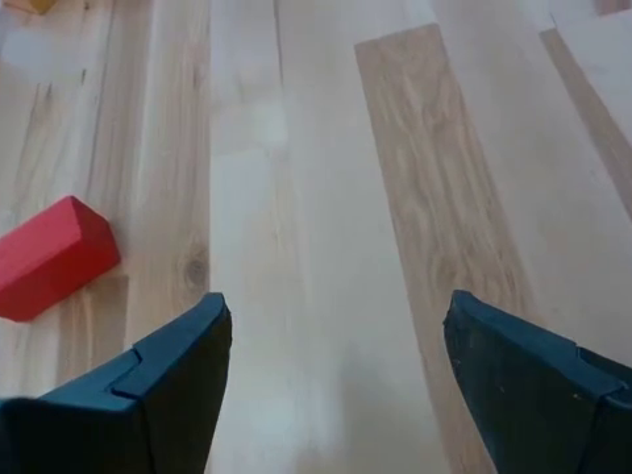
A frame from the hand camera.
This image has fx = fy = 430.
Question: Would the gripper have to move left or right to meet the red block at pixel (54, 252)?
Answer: Left

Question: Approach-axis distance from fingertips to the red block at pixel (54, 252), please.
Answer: 8.5 cm

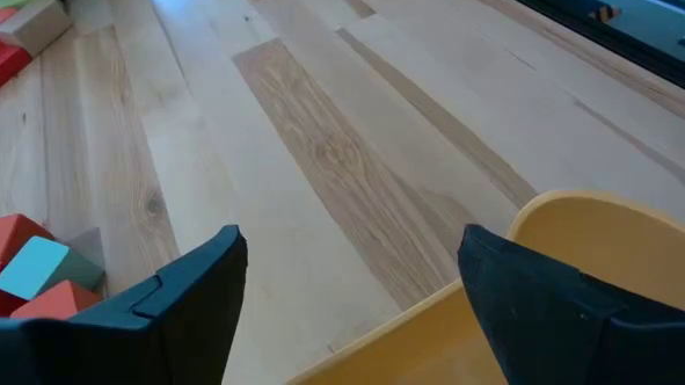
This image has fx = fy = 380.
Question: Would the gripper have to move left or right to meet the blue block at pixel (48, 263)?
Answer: Left

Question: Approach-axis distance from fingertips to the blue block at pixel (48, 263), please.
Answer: 6.9 cm

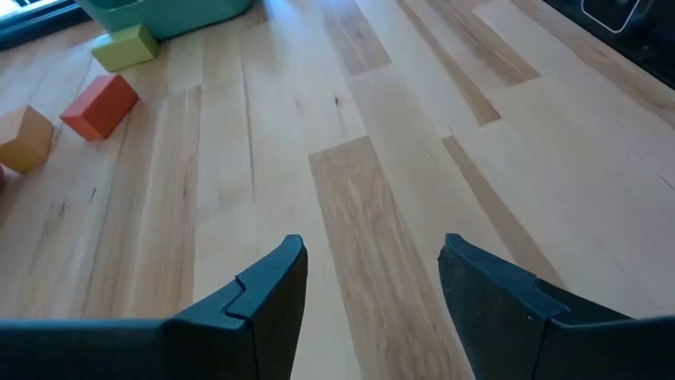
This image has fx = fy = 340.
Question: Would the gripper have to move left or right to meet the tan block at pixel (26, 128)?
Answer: Left

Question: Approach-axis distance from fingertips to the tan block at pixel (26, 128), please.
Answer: 22.7 cm

